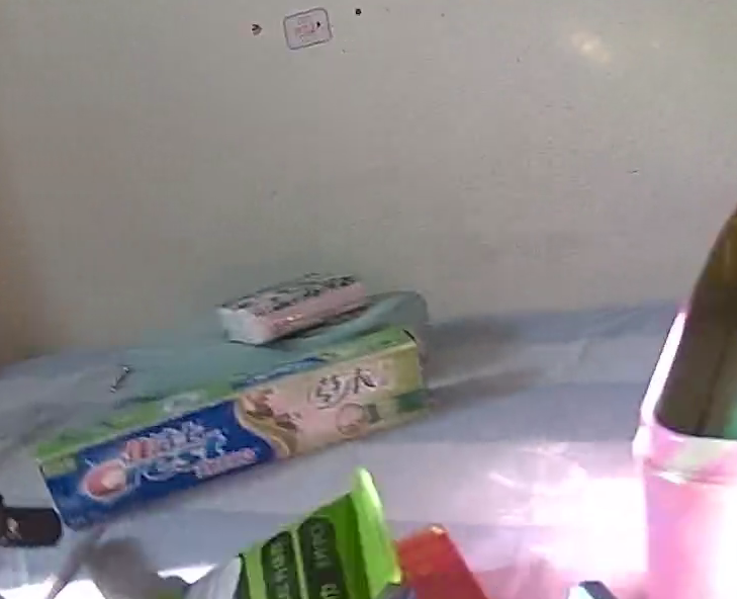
Pick the farther one: point (735, 7) or point (487, 294). Answer in a sentence.
=> The more distant is point (487, 294).
Is it the case that point (197, 154) lies farther from the camera than point (474, 358)? Return a boolean.
=> True
Point (175, 443) is less than 600 millimetres from camera, true? Return a boolean.
=> True
Point (215, 498) — depth? Answer in a sentence.
=> It's 340 millimetres away.
Taking 1000 millimetres as the threshold, is point (125, 360) beyond it from the camera? Return a boolean.
=> False
What distance separates point (215, 498) from point (474, 358)? Tell me briefly.
=> Somewhere around 168 millimetres.
